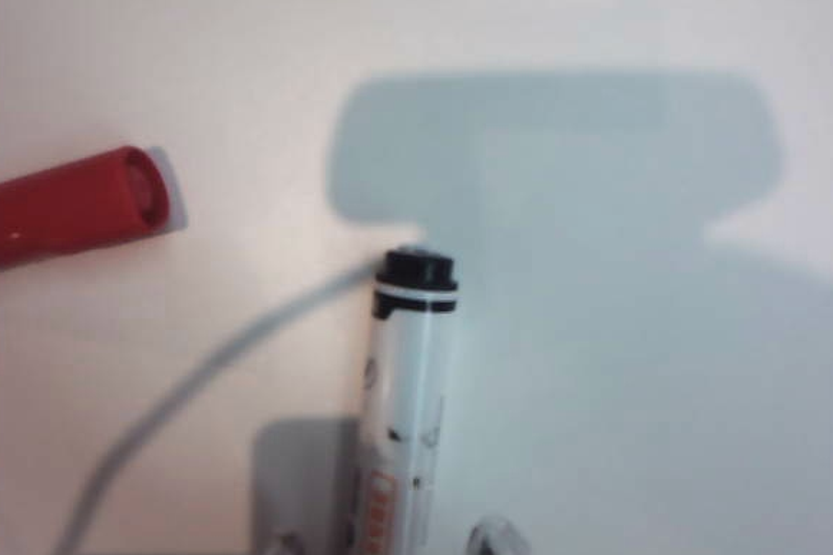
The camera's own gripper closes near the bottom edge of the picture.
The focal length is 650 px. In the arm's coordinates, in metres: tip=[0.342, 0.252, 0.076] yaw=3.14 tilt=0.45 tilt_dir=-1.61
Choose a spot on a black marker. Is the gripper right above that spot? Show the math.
Black marker: pixel (400, 442)
Spot straight below the gripper: (397, 480)
Offset right in the image: about 0.001 m
Offset up in the image: about 0.006 m
Image right, in the arm's axes = (cos(yaw), sin(yaw)) = (cos(3.14), sin(3.14)) = (-1.000, 0.002)
Image up, in the arm's axes = (-sin(yaw), cos(yaw)) = (-0.002, -1.000)
Move = offset right * image right + offset up * image up = 0.001 * (-1.000, 0.002) + 0.006 * (-0.002, -1.000) = (-0.001, -0.006) m
Goal = tip + move = (0.342, 0.252) + (-0.001, -0.006) = (0.341, 0.246) m
Distance to move = sqrt((-0.001)^2 + (-0.006)^2) = 0.006 m
Lined up (within 0.02 m)? 0.006 < 0.02, so yes
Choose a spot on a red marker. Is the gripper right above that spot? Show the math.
Red marker: pixel (72, 207)
Spot straight below the gripper: (397, 480)
Offset right in the image: about -0.056 m
Offset up in the image: about 0.047 m
Image right, in the arm's axes = (cos(yaw), sin(yaw)) = (cos(3.14), sin(3.14)) = (-1.000, 0.002)
Image up, in the arm's axes = (-sin(yaw), cos(yaw)) = (-0.002, -1.000)
Move = offset right * image right + offset up * image up = -0.056 * (-1.000, 0.002) + 0.047 * (-0.002, -1.000) = (0.056, -0.047) m
Goal = tip + move = (0.342, 0.252) + (0.056, -0.047) = (0.398, 0.205) m
Distance to move = sqrt(0.056^2 + (-0.047)^2) = 0.073 m
Lined up (within 0.02 m)? 0.073 >= 0.02, so no
